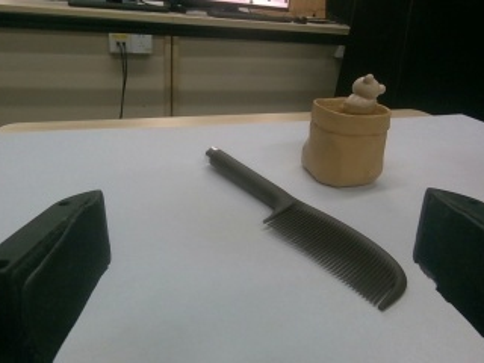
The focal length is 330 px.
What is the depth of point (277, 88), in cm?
172.4
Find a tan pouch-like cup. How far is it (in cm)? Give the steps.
Location: (342, 150)
Edges: (309, 137), (384, 149)
Apparent size = √((384 − 309)² + (149 − 137)²) = 76 px
Physical size ≈ 7.5 cm
Distance from the camera = focal length × physical size ÷ apparent size = 330 × 7.5 ÷ 76 = 32.6 cm
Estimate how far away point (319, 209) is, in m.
0.301
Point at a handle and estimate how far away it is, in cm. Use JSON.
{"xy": [251, 182], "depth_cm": 30.8}
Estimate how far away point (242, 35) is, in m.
1.455
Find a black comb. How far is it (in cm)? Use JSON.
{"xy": [347, 253], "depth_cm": 24.3}
